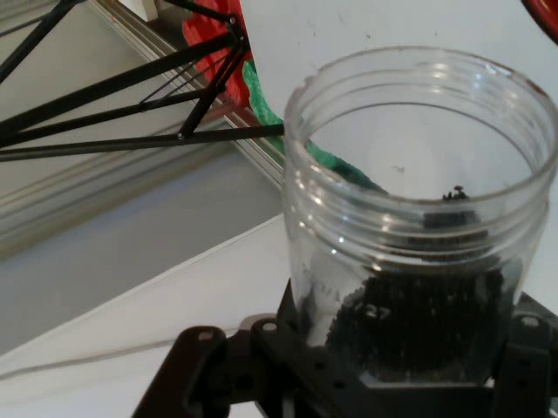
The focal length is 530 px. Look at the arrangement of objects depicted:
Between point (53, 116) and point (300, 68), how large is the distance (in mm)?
359

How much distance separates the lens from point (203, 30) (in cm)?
102.4

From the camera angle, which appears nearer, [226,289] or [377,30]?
[377,30]

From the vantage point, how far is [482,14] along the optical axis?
1.046ft

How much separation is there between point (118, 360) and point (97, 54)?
1.180m

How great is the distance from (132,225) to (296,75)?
45.3cm

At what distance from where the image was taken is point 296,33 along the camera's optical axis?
54.8cm

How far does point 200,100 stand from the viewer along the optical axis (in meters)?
0.732

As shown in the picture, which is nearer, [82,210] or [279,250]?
[279,250]

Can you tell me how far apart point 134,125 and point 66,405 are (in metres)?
0.612

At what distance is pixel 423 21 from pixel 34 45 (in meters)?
0.562

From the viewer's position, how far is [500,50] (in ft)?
1.048

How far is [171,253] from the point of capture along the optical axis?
836 millimetres

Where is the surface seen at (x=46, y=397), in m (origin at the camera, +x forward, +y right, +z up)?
(0.670, -0.293, -0.238)

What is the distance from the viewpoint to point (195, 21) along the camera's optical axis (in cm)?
104.5

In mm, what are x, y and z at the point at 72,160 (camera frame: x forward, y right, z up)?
(981, -382, 89)

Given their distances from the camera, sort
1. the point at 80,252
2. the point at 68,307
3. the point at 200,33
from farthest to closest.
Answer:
1. the point at 200,33
2. the point at 80,252
3. the point at 68,307

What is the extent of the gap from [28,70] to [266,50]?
4.023ft

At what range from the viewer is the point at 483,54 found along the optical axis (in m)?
0.332

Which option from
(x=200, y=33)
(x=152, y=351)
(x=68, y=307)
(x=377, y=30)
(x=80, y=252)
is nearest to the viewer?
(x=377, y=30)

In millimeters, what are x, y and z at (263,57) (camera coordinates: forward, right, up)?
(662, -20, 190)

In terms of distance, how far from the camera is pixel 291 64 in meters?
0.593

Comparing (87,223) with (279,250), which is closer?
(279,250)
